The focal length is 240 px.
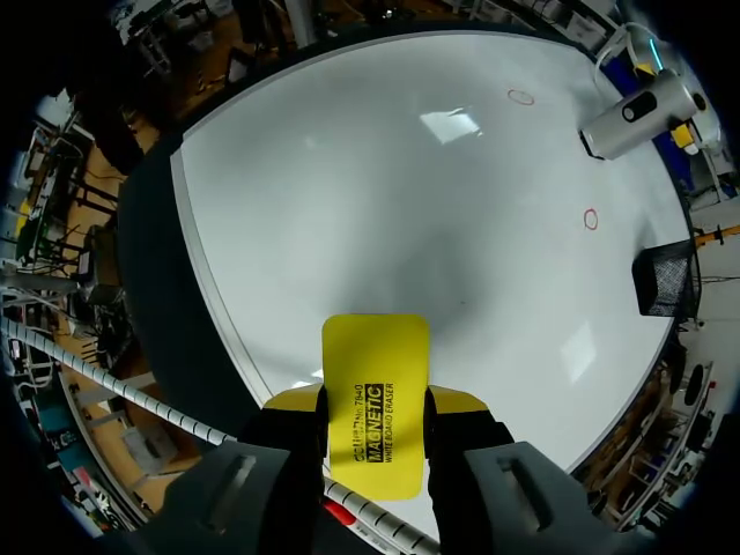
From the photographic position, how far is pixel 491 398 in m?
0.164

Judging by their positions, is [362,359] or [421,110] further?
[421,110]

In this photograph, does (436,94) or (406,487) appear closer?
(406,487)

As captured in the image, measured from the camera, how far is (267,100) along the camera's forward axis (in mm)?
181

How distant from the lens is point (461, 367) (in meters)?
0.166

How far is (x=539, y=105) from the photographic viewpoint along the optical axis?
0.184m

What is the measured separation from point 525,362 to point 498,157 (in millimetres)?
178

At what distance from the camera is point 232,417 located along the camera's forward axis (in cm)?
16.0

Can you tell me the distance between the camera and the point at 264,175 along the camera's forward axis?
17.5 cm

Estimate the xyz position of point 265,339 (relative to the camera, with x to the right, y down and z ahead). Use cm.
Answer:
(-8.3, 4.2, 16.6)

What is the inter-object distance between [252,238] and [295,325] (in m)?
0.076

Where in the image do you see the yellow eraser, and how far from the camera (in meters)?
(374, 401), 0.103 meters

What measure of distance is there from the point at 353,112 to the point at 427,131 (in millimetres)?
68

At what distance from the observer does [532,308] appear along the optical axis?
0.169 m

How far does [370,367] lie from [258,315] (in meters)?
0.108

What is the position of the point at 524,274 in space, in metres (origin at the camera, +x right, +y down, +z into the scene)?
(0.120, -0.007, 0.171)

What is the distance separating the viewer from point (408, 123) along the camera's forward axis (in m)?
0.179
